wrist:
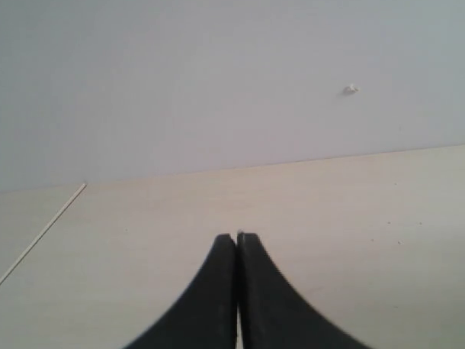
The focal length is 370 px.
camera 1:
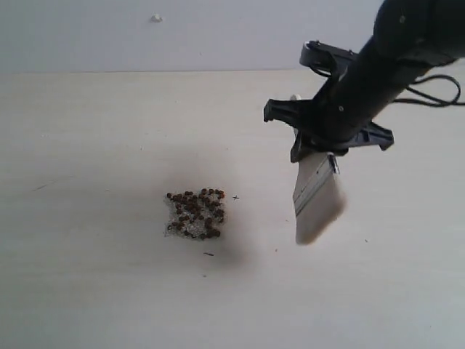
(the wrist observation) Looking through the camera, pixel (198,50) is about 574mm away.
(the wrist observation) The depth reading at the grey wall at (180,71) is 593mm.
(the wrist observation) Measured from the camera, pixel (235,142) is 654mm away.
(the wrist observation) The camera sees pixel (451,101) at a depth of 593mm.
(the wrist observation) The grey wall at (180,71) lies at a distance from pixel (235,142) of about 154mm.
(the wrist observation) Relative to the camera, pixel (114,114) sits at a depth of 640mm.
